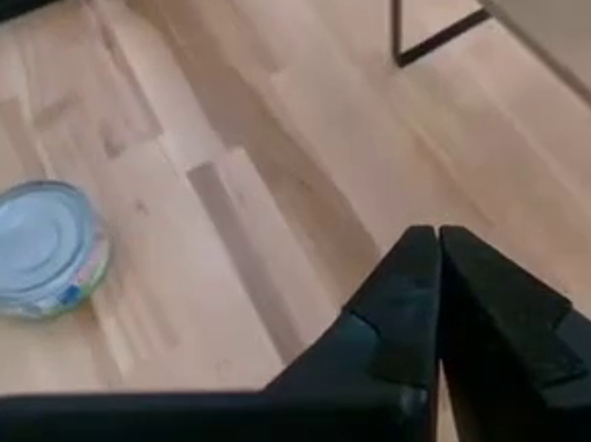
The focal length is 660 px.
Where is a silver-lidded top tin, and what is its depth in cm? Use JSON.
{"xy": [31, 247], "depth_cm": 40.4}
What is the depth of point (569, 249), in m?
0.434
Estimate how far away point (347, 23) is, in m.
0.547
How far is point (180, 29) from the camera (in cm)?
54.7
